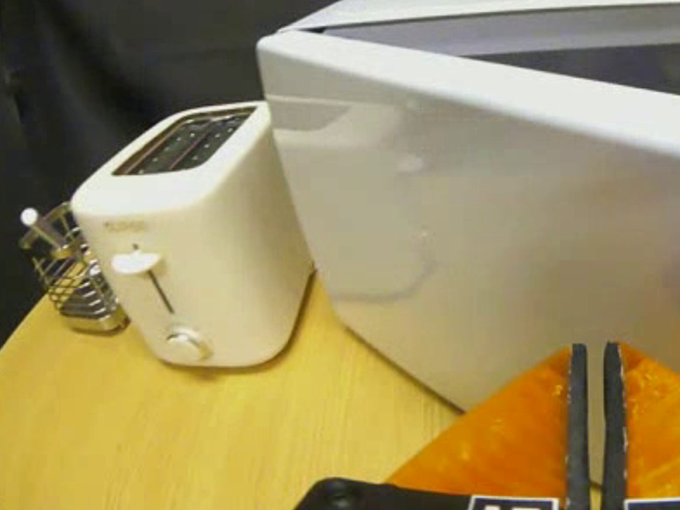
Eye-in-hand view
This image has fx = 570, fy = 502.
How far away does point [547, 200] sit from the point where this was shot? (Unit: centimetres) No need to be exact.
Approximately 15 centimetres.
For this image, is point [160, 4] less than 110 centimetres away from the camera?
Yep.
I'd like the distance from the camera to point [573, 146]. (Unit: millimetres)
Approximately 133 millimetres.
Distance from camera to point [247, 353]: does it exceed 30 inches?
Nope.
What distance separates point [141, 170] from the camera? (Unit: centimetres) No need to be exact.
Approximately 37 centimetres.
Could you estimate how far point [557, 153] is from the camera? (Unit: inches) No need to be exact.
Approximately 5 inches.
